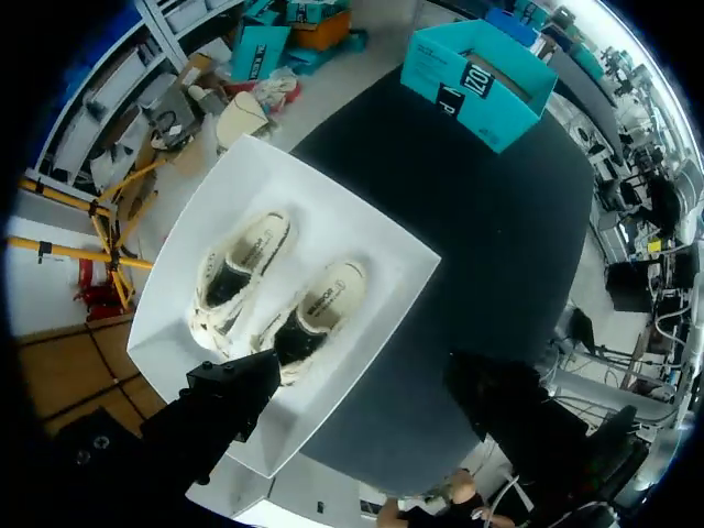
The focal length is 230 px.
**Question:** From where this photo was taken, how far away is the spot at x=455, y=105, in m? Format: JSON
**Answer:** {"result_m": 0.364}

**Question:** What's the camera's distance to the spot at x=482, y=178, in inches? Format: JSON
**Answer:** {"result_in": 15.9}

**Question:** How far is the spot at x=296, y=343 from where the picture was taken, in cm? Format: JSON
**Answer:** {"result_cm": 28.9}

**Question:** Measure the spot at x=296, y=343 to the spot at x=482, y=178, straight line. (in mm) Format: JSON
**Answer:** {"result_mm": 457}

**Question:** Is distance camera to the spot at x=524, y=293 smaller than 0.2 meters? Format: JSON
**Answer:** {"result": false}

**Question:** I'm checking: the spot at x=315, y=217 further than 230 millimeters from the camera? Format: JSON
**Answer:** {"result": true}

